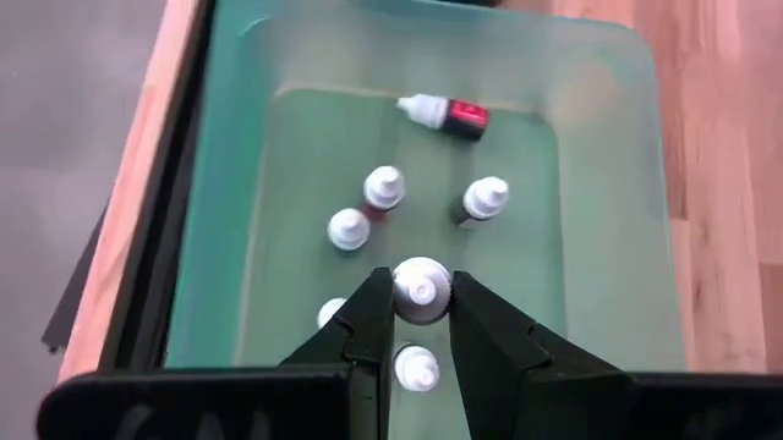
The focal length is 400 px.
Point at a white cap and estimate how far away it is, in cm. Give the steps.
Pixel: (349, 224)
Opposite edges: (328, 229), (368, 229)
Apparent size = 368 - 328 = 40 px
Actual size ≈ 1.7 cm
Depth = focal length * actual size / apparent size = 400 * 1.7 / 40 = 17.0 cm
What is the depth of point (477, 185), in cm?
18.1
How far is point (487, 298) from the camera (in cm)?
8.6
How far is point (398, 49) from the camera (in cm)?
21.8
